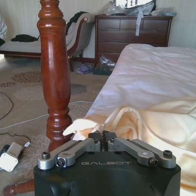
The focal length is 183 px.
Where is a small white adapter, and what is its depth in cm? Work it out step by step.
Location: (10, 156)
Edges: (3, 169), (17, 143)
Apparent size = √((17 − 3)² + (169 − 143)²) = 30 px
True size ≈ 17.4 cm
Depth = focal length × true size ÷ apparent size = 183 × 17.4 ÷ 30 = 106.1 cm
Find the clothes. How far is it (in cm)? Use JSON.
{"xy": [163, 128], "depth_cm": 26.9}
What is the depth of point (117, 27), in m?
2.89
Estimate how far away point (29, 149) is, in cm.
125.2
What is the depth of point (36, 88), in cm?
230.8
